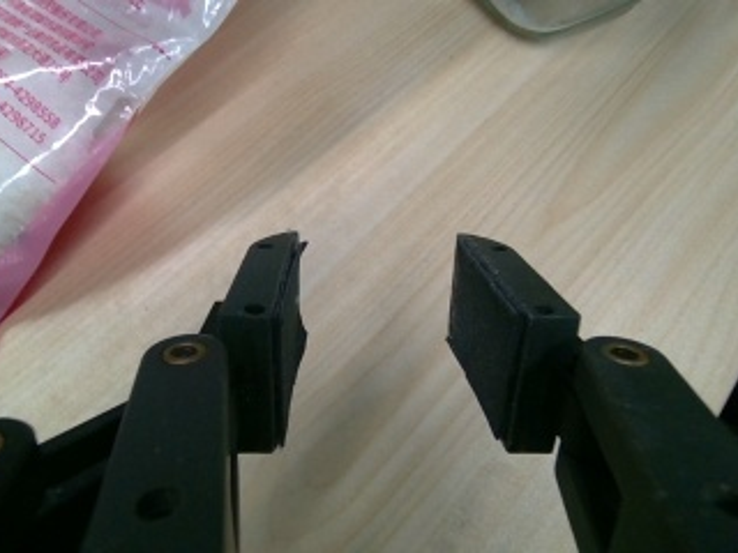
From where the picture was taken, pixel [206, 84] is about 0.172 m away.
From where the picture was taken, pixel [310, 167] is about 0.162 m away.
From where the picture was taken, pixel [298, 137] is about 0.167 m away.
